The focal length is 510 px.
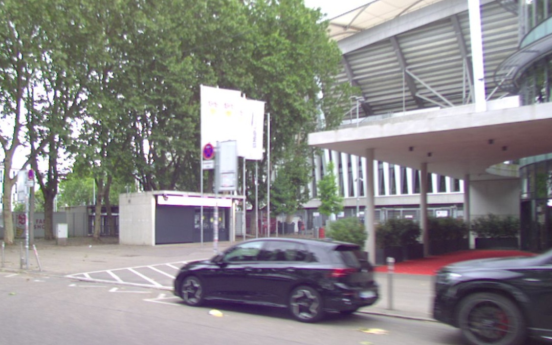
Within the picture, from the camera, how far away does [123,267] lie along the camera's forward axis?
752 inches

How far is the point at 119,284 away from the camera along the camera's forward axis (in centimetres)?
1420

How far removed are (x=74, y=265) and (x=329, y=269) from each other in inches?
574

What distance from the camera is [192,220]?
36.4 m

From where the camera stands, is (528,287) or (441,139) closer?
(528,287)

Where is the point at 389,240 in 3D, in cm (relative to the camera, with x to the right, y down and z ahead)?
(424, 256, 2031)

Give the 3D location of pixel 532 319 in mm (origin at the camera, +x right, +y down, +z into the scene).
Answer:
(3245, 1854, 7058)

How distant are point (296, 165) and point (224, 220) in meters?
18.1

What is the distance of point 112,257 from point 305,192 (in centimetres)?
3942

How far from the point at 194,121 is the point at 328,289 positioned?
99.1 feet

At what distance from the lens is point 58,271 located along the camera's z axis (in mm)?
17760

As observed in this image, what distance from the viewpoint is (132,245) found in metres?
33.4

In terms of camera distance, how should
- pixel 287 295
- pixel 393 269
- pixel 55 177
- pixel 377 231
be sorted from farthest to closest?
pixel 55 177, pixel 377 231, pixel 393 269, pixel 287 295

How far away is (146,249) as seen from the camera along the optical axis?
3062 cm

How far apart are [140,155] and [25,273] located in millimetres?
21114

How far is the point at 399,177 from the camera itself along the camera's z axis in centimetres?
6710

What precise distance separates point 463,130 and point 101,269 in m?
13.1

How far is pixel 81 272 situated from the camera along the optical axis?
17.6 m

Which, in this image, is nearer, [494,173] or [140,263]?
[140,263]

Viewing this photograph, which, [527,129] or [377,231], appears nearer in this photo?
[527,129]

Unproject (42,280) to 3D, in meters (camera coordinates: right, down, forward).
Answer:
(-7.38, 3.29, 15.05)

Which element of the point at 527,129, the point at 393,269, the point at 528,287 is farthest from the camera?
the point at 527,129

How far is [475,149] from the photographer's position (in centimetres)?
2032
